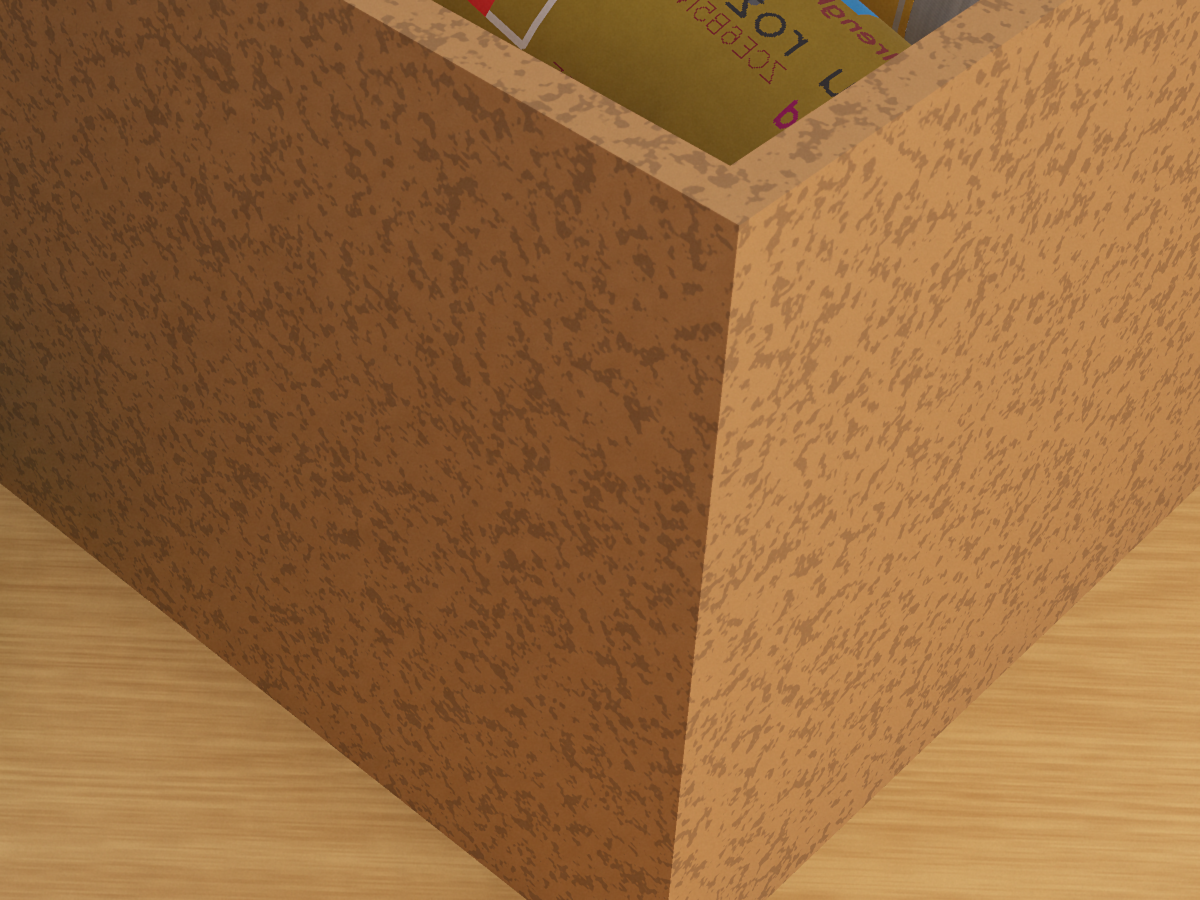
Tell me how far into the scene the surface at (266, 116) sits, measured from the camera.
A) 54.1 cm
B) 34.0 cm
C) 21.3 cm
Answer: B)
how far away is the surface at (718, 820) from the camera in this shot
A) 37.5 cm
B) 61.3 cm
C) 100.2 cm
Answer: A)
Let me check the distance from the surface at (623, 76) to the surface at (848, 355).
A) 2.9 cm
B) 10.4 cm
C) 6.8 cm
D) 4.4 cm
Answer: B)
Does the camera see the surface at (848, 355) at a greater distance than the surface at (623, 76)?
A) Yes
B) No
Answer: B)
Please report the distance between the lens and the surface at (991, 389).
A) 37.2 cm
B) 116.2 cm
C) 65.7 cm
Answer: A)
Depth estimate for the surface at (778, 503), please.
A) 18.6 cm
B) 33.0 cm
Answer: B)
